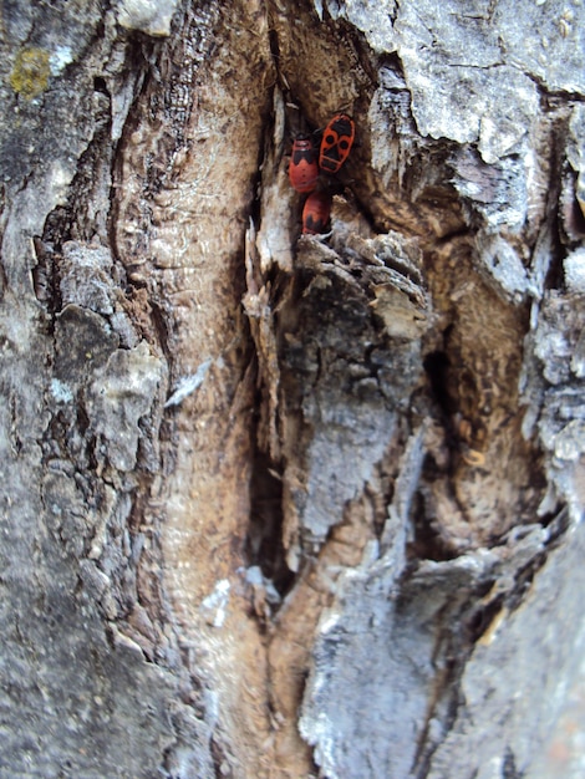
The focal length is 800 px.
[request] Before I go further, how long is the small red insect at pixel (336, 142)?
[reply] 0.4 in
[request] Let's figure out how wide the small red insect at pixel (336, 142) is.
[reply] 0.2 in
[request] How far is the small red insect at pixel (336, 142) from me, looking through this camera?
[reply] 5.1 in
